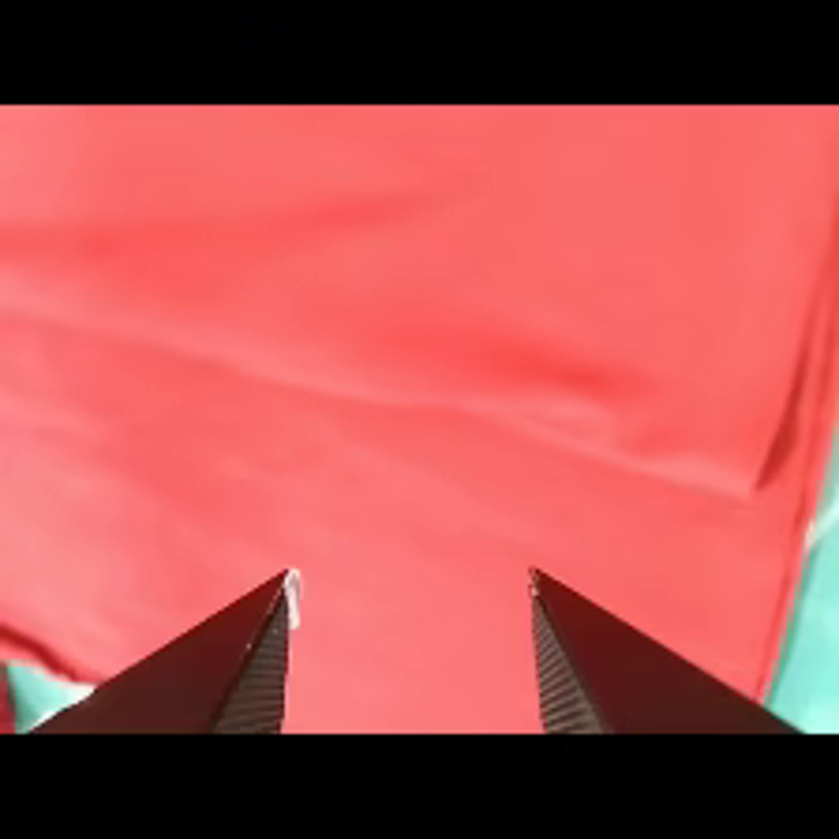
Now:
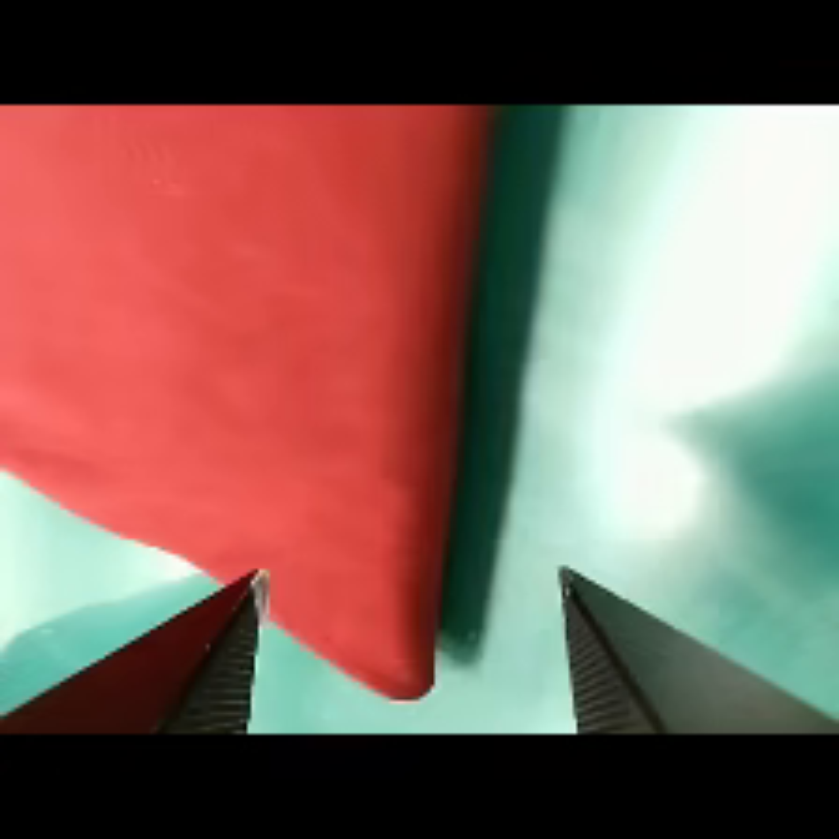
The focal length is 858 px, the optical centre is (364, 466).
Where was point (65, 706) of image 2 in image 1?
on the gripper
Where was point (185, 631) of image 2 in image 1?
on the gripper
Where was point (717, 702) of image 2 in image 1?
on the gripper
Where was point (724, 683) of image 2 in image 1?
on the gripper
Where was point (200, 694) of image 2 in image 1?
on the gripper
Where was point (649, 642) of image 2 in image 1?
on the gripper
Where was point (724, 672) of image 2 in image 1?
on the gripper
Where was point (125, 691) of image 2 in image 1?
on the gripper
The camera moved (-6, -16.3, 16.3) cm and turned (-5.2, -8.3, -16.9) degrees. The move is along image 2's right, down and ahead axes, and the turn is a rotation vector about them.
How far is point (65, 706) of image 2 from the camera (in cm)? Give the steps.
In image 1: it moves with the camera, so can't triangulate
Depth by eye ≈ 11.1 cm
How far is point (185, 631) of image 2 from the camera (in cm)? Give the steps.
In image 1: it moves with the camera, so can't triangulate
Depth by eye ≈ 13.6 cm
